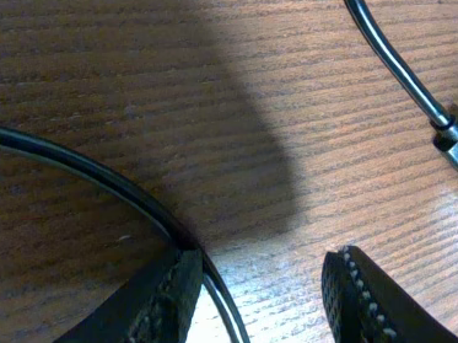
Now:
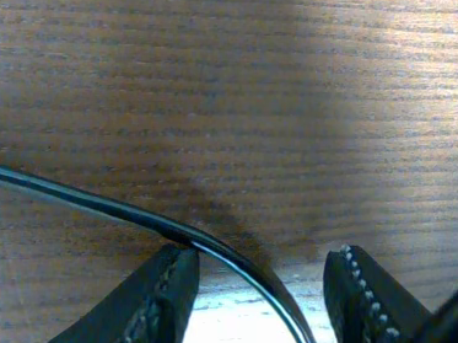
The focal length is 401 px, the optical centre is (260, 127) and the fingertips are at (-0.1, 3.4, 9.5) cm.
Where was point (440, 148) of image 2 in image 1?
[272, 70]
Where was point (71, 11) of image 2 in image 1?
out of view
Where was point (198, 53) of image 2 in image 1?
out of view
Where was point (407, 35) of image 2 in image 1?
out of view
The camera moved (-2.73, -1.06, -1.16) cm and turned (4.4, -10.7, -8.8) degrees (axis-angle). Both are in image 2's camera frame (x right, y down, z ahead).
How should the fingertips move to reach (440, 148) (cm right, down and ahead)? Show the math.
Match in image 1: (272, 70)
Lens distortion: small
Without the rotation = (272, 70) rotated by (-4.4, 10.7, 8.8) degrees = (354, 108)
Disparity in x = 354 − 440 = -86 px
Pixels from centre = 354 − 260 = 94 px
Depth = (focal length × move right − pixels from centre × move ahead) / disparity = (401 × (-2.73) − 94 × (-1.16)) / (-86) = (-1094.73 − (-109.04)) / (-86) = -985.69 / (-86) = 11.5 cm
Right of the camera = (x − centre x) × depth / focal length = (440 − 260) × 11.5 / 401 = 5.2 cm
Down from the camera = (y − centre y) × depth / focal length = (148 − 127) × 11.5 / 401 = 0.6 cm
Offset = (right, down, depth) − fingertips = (5.2, 0.6, 11.5) − (-0.1, 3.4, 9.5) = (5.3, -2.8, 2.0) cm
Would the fingertips close on that exact spot? no
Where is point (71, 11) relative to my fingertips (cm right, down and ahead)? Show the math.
Match in image 1: out of view, so can't triangulate
Estimated depth ≈ 8.8 cm
Right of the camera = (x − centre x) × depth / focal length = (71 − 260) × 8.8 / 401 = -4.1 cm
Down from the camera = (y − centre y) × depth / focal length = (11 − 127) × 8.8 / 401 = -2.5 cm
Offset = (right, down, depth) − fingertips = (-4.1, -2.5, 8.8) − (-0.1, 3.4, 9.5) = (-4.0, -5.9, -0.7) cm
Would the fingertips close on that exact spot? no
